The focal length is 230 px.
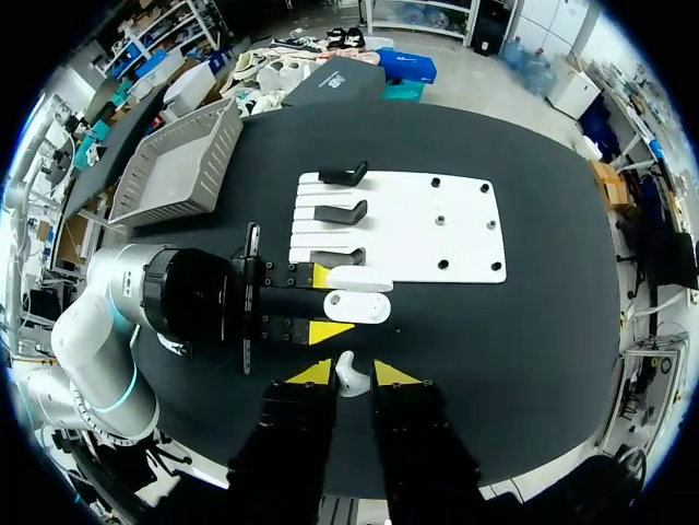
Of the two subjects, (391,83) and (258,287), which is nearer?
(258,287)

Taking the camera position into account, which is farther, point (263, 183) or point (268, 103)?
point (268, 103)

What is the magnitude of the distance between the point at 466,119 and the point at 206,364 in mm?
636

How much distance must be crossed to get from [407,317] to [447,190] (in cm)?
18.8

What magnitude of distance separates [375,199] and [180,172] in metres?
0.446

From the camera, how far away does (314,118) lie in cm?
35.8

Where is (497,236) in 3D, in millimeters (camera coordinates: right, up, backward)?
(205, 54, -281)

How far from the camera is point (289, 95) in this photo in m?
0.538

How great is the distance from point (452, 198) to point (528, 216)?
14.5cm

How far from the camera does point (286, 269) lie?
0.185m

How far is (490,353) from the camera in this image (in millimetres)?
263

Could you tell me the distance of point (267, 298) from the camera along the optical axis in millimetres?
301

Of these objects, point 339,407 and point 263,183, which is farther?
point 263,183

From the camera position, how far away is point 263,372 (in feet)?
0.936

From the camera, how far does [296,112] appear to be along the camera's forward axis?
36.7cm

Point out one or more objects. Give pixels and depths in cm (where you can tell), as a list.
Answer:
- small white earbud (350, 377)
- open case (357, 307): 16.9 cm

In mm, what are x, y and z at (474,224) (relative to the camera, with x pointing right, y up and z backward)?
(169, 70, -287)

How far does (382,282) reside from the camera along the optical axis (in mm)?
164
